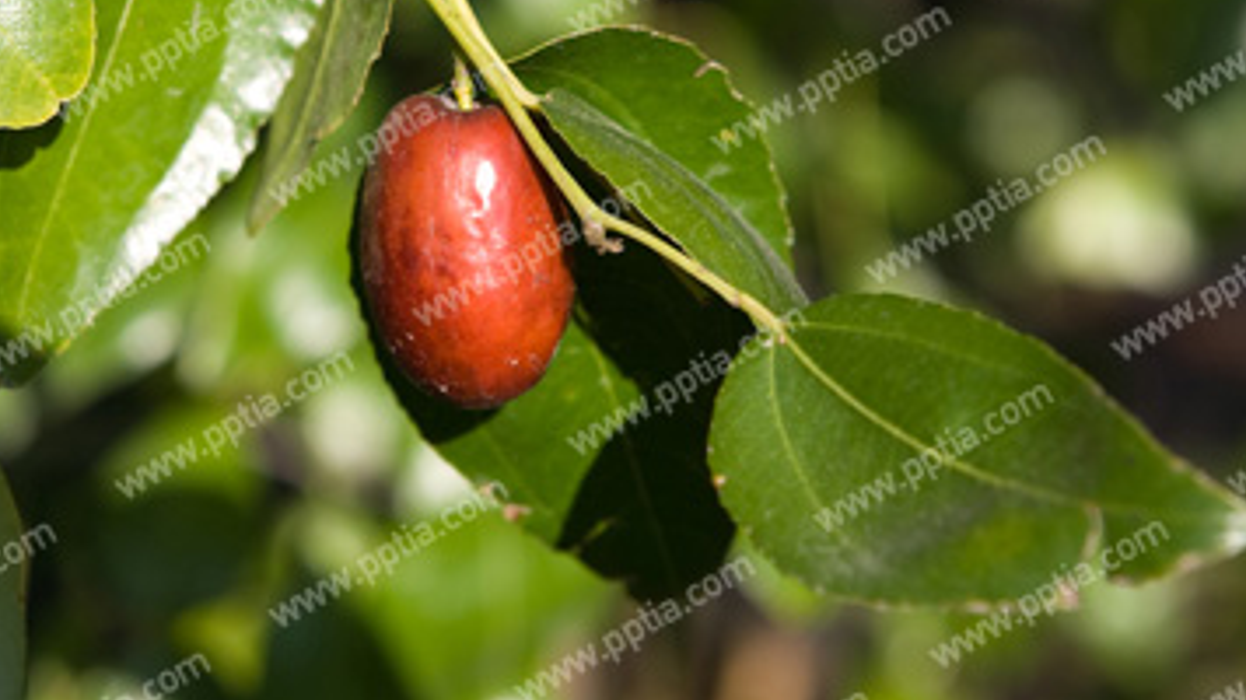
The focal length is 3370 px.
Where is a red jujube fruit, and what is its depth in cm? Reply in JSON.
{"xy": [463, 253], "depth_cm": 26.9}
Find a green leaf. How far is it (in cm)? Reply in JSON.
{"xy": [159, 50], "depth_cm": 28.0}
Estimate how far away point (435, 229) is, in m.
0.27
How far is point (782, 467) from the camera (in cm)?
26.2
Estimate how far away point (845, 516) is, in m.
0.26
